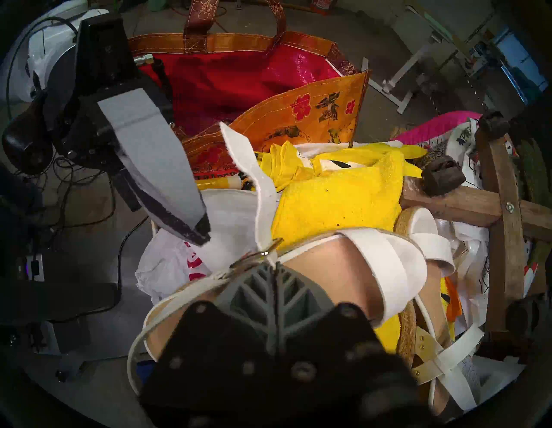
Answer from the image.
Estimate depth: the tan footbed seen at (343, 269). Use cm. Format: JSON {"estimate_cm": 18.5}
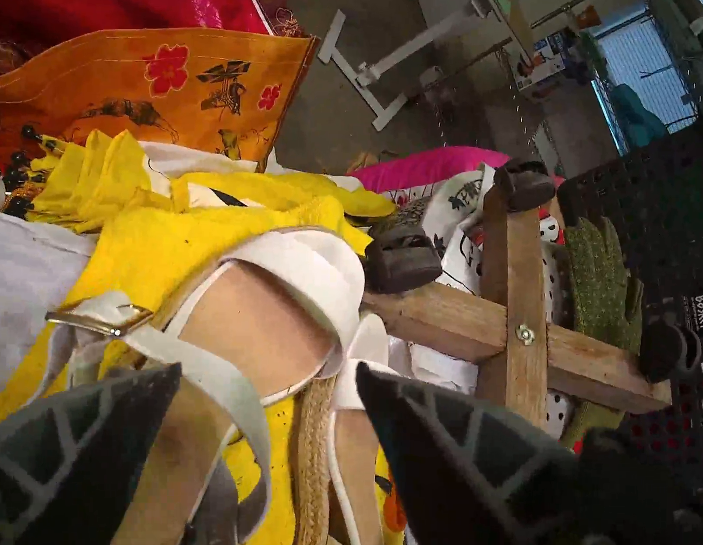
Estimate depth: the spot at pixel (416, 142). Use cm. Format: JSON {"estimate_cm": 236.0}
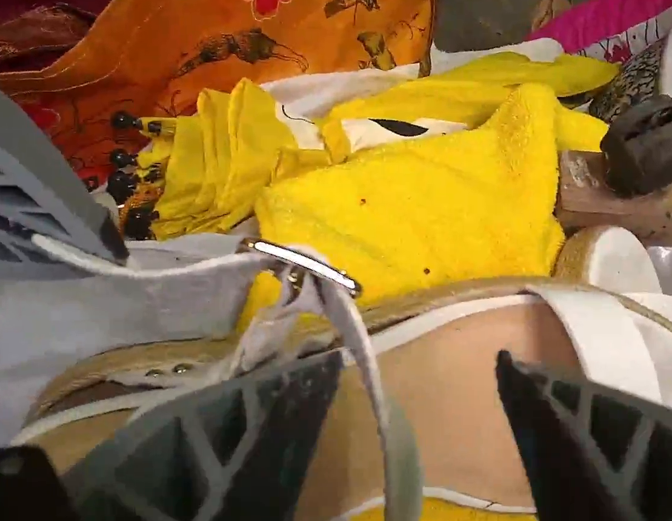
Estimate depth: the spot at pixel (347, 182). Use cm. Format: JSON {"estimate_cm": 26.1}
